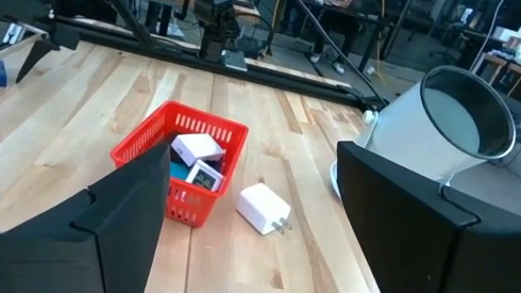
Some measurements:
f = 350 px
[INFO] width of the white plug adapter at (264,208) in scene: 5.8 centimeters
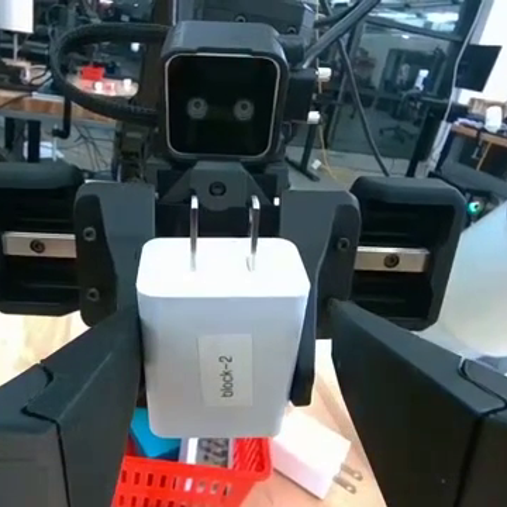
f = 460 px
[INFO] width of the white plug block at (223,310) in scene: 3.4 centimeters
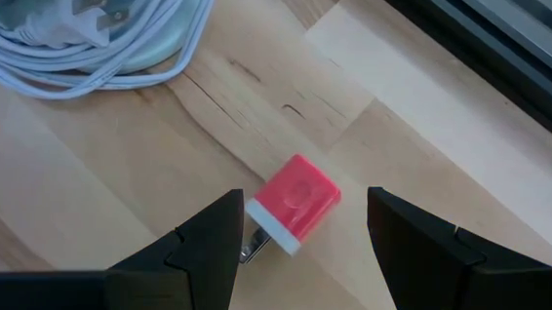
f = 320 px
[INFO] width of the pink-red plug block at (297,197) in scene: 3.3 centimeters
